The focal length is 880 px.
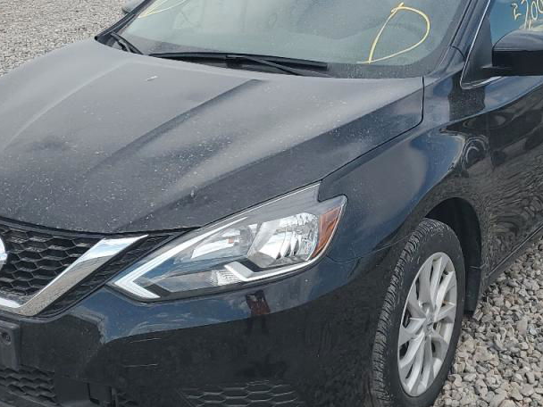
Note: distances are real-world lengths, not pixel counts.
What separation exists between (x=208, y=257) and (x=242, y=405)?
0.46 meters

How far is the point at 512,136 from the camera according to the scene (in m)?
3.45

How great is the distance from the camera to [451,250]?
10.2 feet

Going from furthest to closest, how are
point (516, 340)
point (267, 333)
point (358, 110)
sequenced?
point (516, 340) → point (358, 110) → point (267, 333)

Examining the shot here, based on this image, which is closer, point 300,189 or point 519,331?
point 300,189

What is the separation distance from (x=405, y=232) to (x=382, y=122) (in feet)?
1.29

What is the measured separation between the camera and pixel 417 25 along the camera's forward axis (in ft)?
11.4

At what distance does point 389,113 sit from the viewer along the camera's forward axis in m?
2.98

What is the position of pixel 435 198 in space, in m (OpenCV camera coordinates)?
(0.55, -0.02, 2.94)

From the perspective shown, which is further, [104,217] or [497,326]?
[497,326]

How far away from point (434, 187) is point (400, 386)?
679 millimetres

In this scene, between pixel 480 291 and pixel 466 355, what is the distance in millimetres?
393

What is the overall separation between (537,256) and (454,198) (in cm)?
177

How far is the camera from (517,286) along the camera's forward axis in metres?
4.31

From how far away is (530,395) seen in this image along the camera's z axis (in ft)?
11.2

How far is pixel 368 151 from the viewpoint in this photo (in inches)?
111

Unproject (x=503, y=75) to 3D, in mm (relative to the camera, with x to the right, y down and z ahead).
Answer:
(892, -495, 3338)

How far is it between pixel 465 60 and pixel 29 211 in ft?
5.48

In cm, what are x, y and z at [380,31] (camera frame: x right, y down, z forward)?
(43, -68, 350)

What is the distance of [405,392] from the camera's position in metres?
3.00

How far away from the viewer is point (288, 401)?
2646mm

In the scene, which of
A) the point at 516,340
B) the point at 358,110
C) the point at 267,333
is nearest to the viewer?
the point at 267,333
